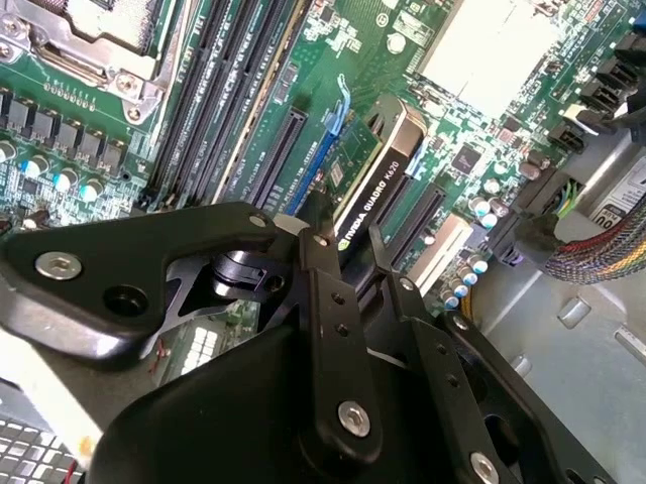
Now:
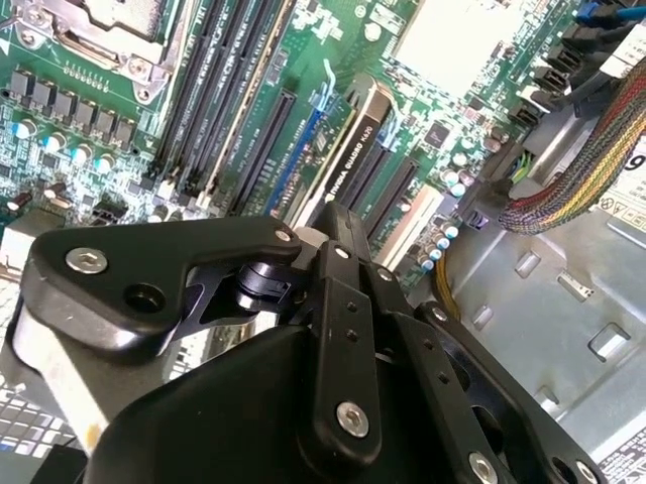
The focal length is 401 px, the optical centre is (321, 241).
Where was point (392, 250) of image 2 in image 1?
hidden
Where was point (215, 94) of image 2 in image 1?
[215, 113]
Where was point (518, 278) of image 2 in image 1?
[562, 328]
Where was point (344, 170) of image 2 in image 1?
[363, 213]
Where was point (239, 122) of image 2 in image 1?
[243, 145]
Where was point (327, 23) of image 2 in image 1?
[344, 34]
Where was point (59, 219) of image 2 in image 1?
hidden
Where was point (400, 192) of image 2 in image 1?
[423, 223]
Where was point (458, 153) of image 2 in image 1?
[490, 180]
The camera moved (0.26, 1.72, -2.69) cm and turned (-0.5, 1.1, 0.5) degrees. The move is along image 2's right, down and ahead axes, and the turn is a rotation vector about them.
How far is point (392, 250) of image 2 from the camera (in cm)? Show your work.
In image 1: hidden, so can't triangulate
Depth by eye ≈ 25.0 cm
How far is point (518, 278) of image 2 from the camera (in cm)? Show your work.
In image 1: (562, 328)
Lens distortion: small
Corrected for the turn = (562, 328) rotated by (0.5, -1.1, -0.5) degrees = (552, 321)
Shift in y = 321 − 278 = 43 px
Pixels from centre = 321 − 241 = 80 px
Depth = (focal length × move down − pixels from centre × move ahead) / shift = (401 × 1.72 − 80 × (-2.69)) / 43 = (689.72 − (-215.2)) / 43 = 904.92 / 43 = 21.0 cm
